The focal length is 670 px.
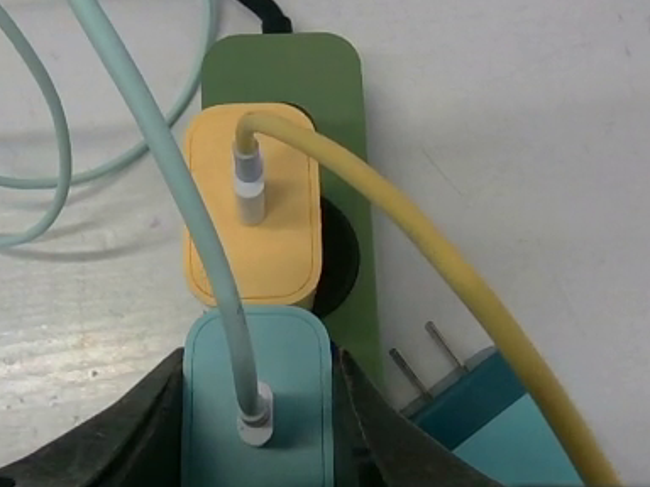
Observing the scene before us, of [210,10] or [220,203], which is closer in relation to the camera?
[220,203]

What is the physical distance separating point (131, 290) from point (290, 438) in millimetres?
91

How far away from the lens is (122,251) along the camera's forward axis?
188 mm

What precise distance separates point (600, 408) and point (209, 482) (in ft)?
0.42

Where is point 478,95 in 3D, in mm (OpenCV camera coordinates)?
(47, -45, 211)

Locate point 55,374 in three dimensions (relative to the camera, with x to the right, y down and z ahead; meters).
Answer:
(-0.075, 0.036, 0.178)

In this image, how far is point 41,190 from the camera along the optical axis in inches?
7.50

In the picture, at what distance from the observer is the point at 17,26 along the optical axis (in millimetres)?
202

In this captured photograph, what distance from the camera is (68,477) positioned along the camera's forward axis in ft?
0.25

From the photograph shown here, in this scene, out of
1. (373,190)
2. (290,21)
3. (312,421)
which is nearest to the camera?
(373,190)

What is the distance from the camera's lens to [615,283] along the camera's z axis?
200 millimetres

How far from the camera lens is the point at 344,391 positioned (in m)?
0.12

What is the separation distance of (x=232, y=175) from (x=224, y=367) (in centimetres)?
3.4

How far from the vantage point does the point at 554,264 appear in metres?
0.20

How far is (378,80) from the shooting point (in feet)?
0.69

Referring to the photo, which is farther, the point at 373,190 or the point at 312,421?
the point at 312,421

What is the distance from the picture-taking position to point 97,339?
7.14 inches

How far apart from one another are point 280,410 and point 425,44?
140mm

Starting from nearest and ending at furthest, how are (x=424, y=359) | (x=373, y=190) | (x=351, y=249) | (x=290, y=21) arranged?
(x=373, y=190) → (x=351, y=249) → (x=424, y=359) → (x=290, y=21)

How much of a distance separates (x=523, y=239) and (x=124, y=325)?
0.389 feet

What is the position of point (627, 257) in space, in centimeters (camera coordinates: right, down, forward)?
(8.9, 0.5, 20.3)

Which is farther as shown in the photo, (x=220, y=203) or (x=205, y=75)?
(x=205, y=75)

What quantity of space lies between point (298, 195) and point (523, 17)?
0.436 ft
